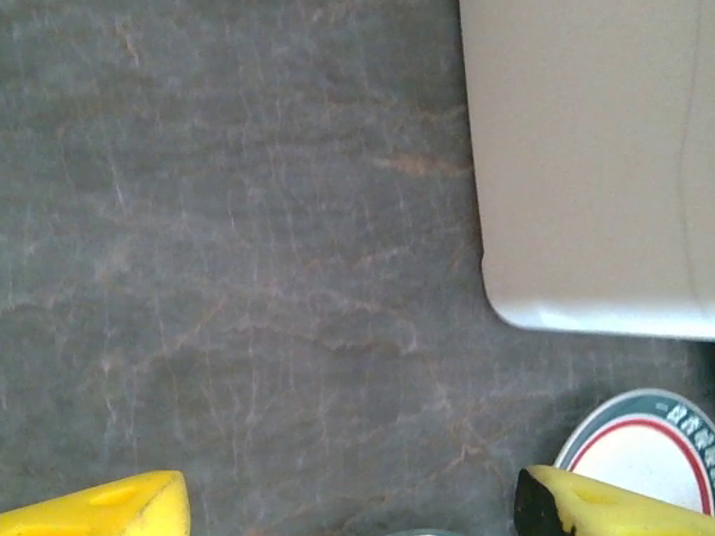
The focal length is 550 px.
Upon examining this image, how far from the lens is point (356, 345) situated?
284 mm

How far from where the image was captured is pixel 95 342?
233 millimetres

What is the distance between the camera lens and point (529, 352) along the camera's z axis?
1.087ft

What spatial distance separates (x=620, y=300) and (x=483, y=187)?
109 mm

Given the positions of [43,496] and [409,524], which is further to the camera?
[409,524]

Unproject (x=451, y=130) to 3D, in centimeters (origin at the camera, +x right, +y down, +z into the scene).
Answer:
(5.5, -8.0, 32.5)

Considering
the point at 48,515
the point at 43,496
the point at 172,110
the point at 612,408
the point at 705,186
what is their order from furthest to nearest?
the point at 612,408 > the point at 172,110 > the point at 43,496 > the point at 705,186 > the point at 48,515

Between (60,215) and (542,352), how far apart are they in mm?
272

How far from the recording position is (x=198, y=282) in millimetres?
254

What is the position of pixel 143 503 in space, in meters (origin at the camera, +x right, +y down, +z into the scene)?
(-0.031, 0.034, 0.076)

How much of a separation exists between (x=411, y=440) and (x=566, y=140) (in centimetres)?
16.8

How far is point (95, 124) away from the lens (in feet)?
0.798

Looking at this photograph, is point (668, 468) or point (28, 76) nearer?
point (28, 76)

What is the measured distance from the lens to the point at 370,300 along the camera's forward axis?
0.954 feet

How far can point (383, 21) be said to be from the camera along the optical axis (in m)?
0.314

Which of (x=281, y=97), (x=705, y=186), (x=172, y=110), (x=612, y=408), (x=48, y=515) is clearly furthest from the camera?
(x=612, y=408)

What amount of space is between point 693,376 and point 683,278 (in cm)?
23.5

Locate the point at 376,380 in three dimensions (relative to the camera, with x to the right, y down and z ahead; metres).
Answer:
(0.010, 0.059, 0.287)

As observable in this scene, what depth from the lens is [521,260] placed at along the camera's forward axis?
287mm

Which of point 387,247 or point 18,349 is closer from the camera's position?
point 18,349

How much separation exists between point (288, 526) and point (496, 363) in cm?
14.7

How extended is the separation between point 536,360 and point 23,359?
0.893 ft

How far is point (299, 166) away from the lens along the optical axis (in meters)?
0.282
